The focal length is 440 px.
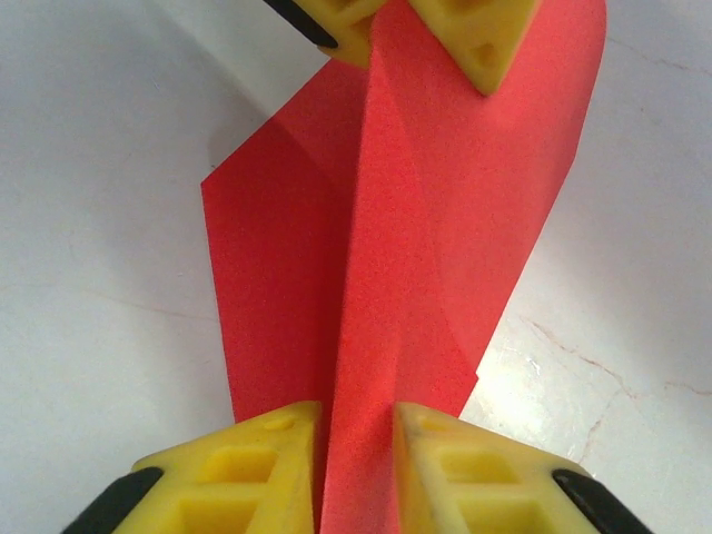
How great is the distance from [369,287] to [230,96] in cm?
8.8

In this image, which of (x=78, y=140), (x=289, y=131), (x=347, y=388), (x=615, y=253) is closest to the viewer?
(x=347, y=388)

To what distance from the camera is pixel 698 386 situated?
155 millimetres

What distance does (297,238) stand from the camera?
0.129 metres

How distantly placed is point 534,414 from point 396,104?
0.102 meters

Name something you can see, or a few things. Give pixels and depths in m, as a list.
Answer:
- paper [445, 223]: 0.111 m

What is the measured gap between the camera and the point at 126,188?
0.397 feet

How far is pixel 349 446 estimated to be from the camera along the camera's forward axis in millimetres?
87

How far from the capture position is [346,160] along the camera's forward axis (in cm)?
14.4

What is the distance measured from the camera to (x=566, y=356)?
14.3 centimetres

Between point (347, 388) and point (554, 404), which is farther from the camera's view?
point (554, 404)

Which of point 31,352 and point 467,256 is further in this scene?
point 467,256

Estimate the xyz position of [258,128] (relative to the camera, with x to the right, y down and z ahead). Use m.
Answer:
(-0.030, -0.044, 0.139)

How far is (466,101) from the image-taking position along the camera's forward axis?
97 mm

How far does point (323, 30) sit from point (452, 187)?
4.6 centimetres

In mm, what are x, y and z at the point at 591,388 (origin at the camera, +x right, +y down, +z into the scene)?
(78, 40, 142)

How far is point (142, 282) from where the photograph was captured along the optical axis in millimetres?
114

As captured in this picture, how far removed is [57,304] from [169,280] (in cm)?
2.6
